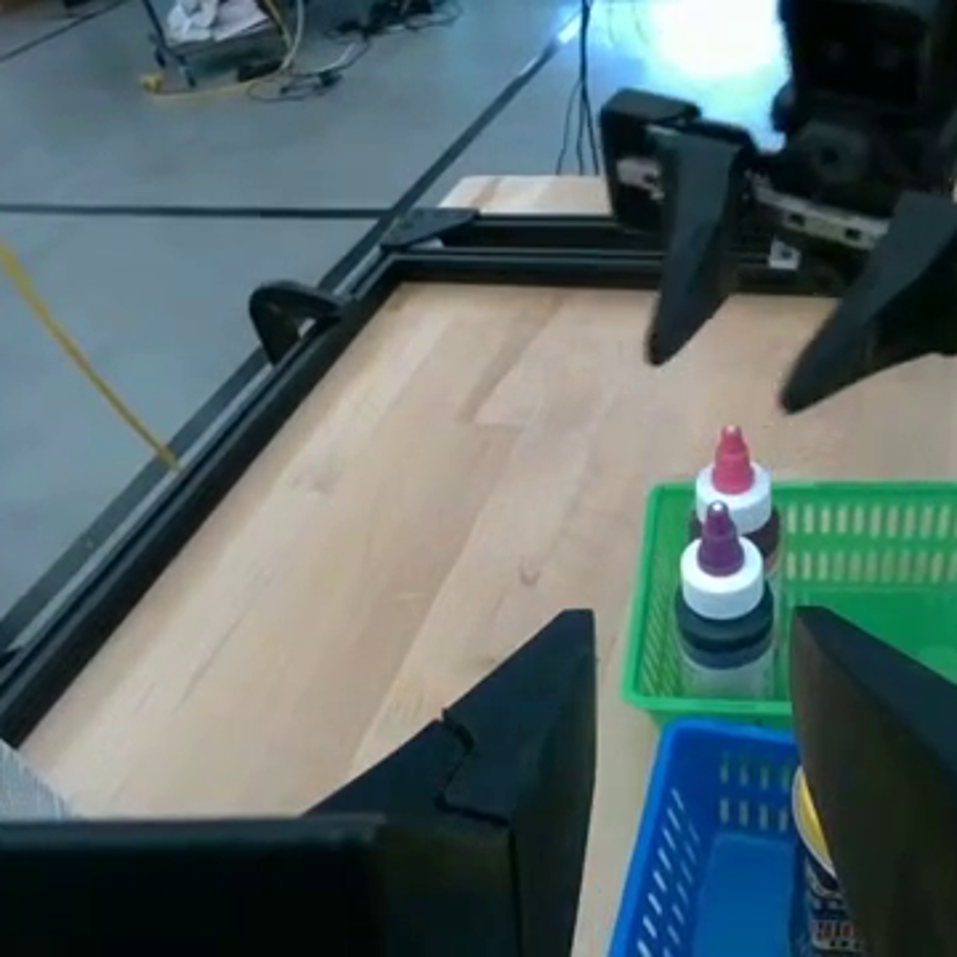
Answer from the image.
- From the viewpoint of someone looking back toward the camera, is the green basket at <905, 554> on their right or left?
= left
- Suppose I mirror this picture across its vertical axis. Would the pink-tipped red bottle at <735, 482> then appear on the right or left?
= left
